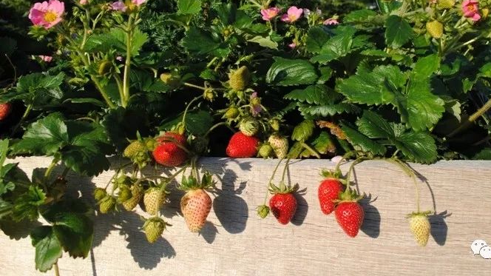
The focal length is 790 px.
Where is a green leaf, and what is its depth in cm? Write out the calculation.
Position in the image: (327, 109)
Edges: (299, 110), (359, 108)
Apparent size = √((359 − 299)² + (110 − 108)²) = 60 px
Physical size ≈ 4.9 cm
Depth = focal length × physical size ÷ apparent size = 790 × 4.9 ÷ 60 = 64.5 cm
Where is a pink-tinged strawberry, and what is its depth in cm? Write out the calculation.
Position in the image: (196, 201)
Edges: (193, 231), (205, 172)
Apparent size = √((205 − 193)² + (231 − 172)²) = 60 px
Physical size ≈ 4.6 cm
Depth = focal length × physical size ÷ apparent size = 790 × 4.6 ÷ 60 = 60.6 cm
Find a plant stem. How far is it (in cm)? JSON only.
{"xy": [480, 111], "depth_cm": 66.3}
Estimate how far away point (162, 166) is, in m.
0.634
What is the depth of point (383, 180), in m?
0.605
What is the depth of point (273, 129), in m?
0.673
